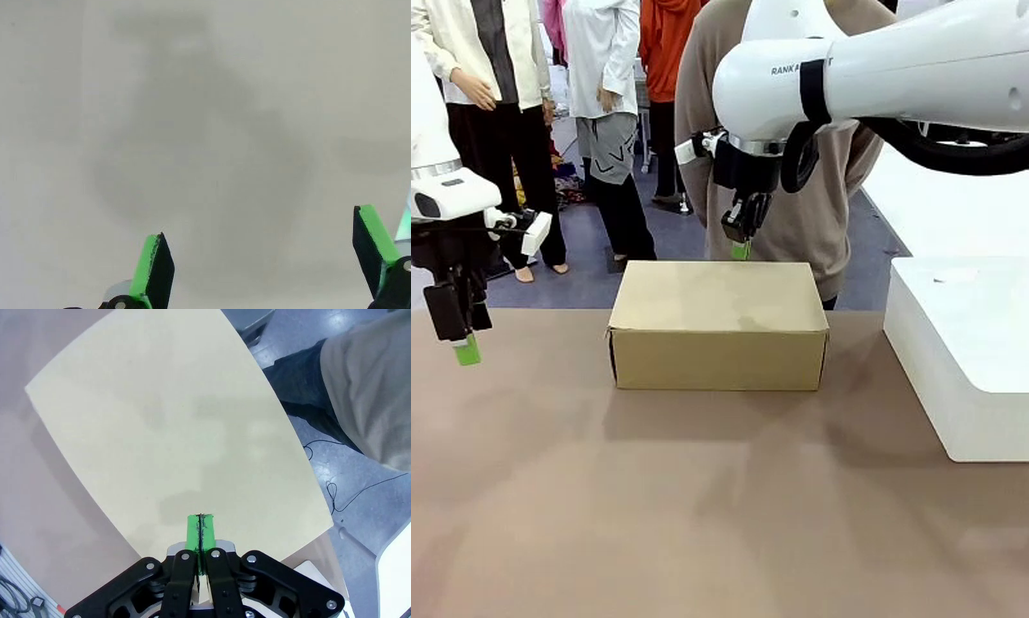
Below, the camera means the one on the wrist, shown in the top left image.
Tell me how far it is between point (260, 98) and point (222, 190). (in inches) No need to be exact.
about 4 in
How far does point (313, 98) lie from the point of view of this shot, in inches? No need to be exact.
about 12 in
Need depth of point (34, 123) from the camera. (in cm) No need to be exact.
about 30 cm
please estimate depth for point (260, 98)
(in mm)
about 311 mm
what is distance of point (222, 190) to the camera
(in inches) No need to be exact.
about 13 in
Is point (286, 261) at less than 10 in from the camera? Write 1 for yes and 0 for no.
0
